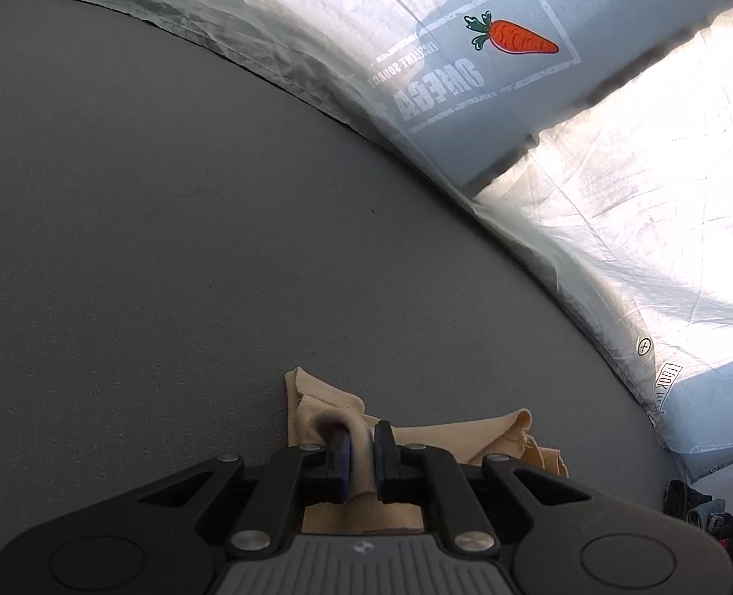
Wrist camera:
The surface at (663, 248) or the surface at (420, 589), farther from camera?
The surface at (663, 248).

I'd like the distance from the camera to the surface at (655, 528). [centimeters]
Around 4.7 centimetres.

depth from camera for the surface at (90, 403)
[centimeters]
13.4 centimetres or so.

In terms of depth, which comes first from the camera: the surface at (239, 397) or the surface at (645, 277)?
The surface at (239, 397) is in front.

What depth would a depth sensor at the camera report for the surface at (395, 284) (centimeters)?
The depth is 27.0 centimetres.

